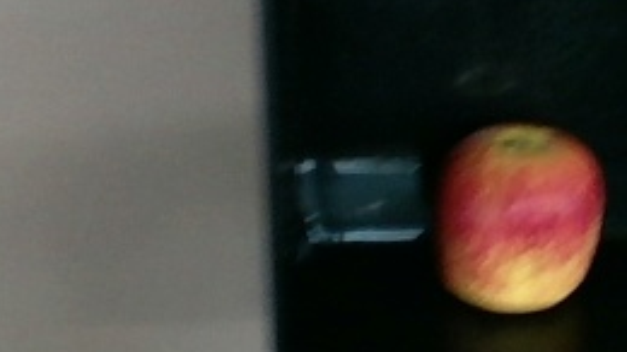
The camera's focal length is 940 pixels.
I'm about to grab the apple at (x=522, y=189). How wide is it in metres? 0.065 m.
